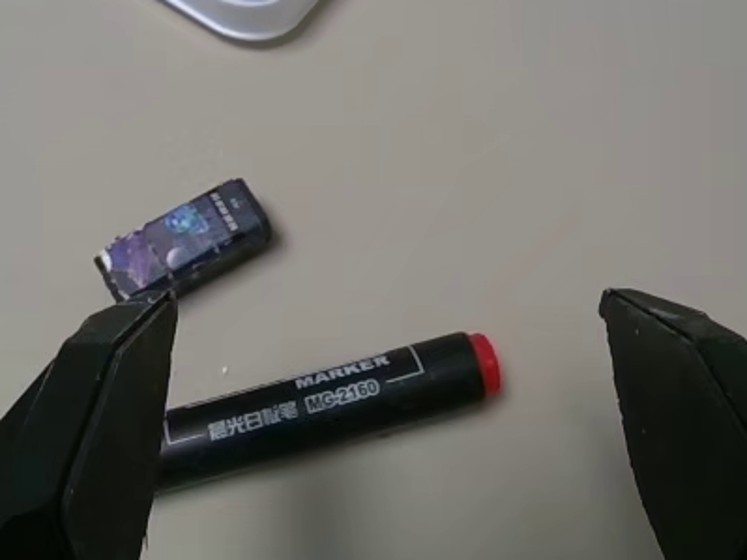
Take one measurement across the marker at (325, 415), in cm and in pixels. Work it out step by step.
Physical size ≈ 1.6 cm
Edges: (314, 373), (333, 443)
Size in the image = √((333 − 314)² + (443 − 373)²) = 73 px
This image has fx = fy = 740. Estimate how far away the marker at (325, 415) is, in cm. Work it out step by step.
Depth = focal length × physical size ÷ size in the image = 740 × 1.6 ÷ 73 = 16.2 cm
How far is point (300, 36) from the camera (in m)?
0.21
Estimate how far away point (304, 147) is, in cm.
19.4
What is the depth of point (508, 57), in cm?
20.4
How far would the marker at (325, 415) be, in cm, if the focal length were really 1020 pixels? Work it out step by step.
Depth = focal length × physical size ÷ size in the image = 1020 × 1.6 ÷ 73 = 22.4 cm
